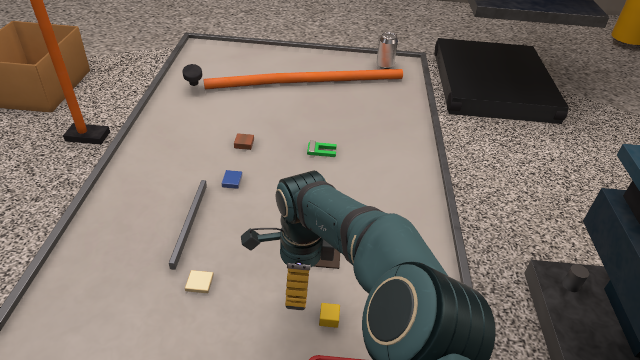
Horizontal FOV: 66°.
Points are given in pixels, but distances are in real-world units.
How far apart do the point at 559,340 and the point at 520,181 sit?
102.0 centimetres

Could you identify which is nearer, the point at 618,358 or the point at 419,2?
the point at 618,358

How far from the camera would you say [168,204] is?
110.1cm

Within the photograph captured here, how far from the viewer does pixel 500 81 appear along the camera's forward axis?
10.426ft

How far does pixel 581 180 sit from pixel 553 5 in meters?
0.966

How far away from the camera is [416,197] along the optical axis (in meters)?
1.166

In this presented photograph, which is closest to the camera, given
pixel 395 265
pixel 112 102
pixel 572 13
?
pixel 395 265

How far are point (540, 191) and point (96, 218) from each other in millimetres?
2201

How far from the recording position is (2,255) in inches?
80.38

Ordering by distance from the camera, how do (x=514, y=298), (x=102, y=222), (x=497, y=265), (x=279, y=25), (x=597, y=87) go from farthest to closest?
(x=279, y=25), (x=597, y=87), (x=497, y=265), (x=514, y=298), (x=102, y=222)

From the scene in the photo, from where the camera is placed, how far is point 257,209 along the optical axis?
1.105 meters

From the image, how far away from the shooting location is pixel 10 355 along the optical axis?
2.666 feet

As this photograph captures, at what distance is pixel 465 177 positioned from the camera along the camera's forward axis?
2602 mm

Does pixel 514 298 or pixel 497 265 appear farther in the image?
pixel 497 265

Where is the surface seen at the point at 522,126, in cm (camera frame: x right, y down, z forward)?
(123.4, -32.6, 300.9)

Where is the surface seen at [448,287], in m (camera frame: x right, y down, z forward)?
(0.110, 0.092, 0.423)

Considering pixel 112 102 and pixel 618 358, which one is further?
pixel 112 102

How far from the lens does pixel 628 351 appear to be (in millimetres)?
1761

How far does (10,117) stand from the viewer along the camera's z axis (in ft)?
9.126

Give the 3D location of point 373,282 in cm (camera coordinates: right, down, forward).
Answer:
(5.3, 10.2, 48.9)

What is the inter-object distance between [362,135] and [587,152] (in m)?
2.061

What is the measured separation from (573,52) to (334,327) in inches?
148.58

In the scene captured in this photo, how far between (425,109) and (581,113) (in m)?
2.187
